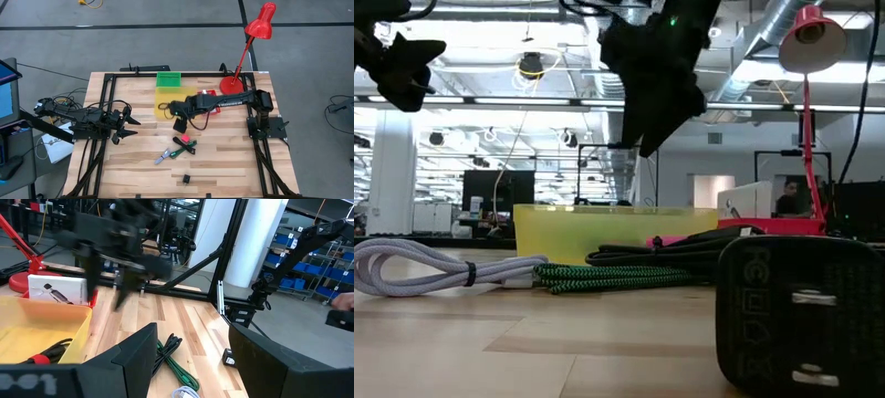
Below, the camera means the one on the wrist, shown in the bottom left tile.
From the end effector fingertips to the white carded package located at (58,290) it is 42.7 centimetres.
